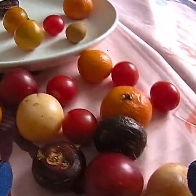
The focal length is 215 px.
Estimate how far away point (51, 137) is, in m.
0.172
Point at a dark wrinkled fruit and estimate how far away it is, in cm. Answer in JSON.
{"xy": [59, 166], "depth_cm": 14.5}
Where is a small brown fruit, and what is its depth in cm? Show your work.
Position in the image: (75, 33)
Endpoints: (67, 40), (83, 25)
Size in the image = sqrt((83 - 67)**2 + (40 - 25)**2) = 22 px
Actual size ~ 2.8 cm
Distance = focal length * actual size / size in the image = 215 * 2.8 / 22 = 27.4 cm
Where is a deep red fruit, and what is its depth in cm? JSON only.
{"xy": [113, 183], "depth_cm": 12.6}
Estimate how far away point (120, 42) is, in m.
0.294
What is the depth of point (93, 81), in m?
0.227
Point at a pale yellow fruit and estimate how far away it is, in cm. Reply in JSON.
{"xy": [169, 189], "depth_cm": 12.6}
